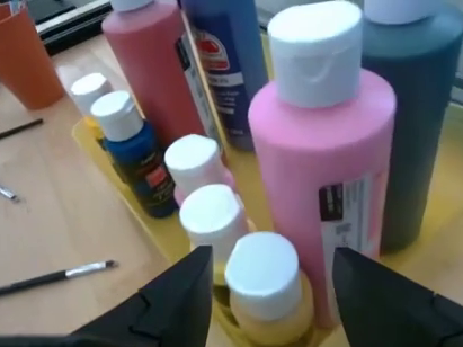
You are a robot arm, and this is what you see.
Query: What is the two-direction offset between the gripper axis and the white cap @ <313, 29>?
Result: 9 millimeters to the right and 64 millimeters up.
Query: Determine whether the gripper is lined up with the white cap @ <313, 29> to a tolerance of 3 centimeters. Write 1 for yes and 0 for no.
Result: 0
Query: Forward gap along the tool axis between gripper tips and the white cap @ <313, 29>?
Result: About 14 millimeters.
